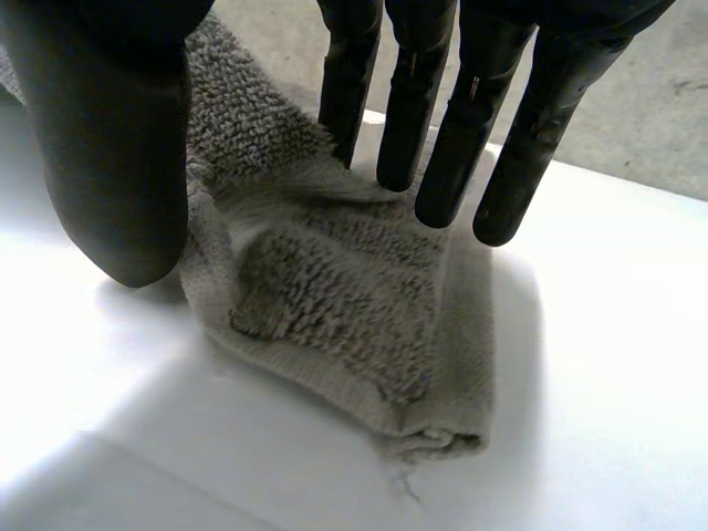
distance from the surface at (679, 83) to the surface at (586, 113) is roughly 90 mm
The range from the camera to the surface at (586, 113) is 498 mm.
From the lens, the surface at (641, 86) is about 472 mm away.
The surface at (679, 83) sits 461 mm from the camera.
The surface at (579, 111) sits 500 mm from the camera.
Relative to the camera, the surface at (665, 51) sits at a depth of 455 mm.
